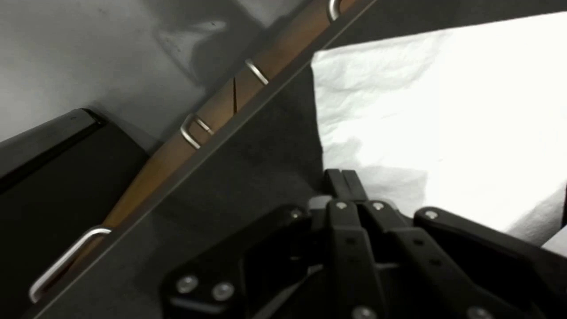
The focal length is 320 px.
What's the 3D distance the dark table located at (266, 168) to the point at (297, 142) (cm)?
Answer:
~2.1cm.
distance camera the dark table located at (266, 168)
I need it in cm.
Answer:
~17.2cm.
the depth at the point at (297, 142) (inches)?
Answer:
~6.7in.
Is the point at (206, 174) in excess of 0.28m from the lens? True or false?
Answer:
False.
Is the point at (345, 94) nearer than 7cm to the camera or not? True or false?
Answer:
False.
